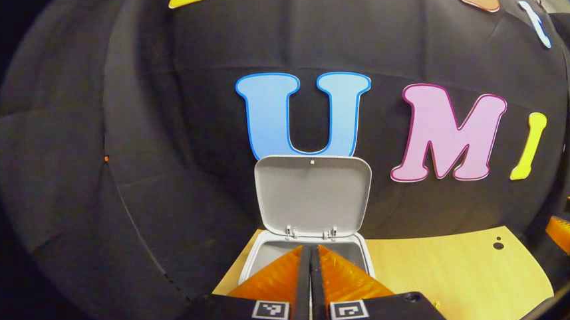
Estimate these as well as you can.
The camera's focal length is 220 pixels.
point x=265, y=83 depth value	49.4 centimeters
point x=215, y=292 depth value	49.8 centimeters
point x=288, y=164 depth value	33.4 centimeters
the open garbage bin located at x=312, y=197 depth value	36.6 centimeters
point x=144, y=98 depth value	54.0 centimeters
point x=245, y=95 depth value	51.9 centimeters
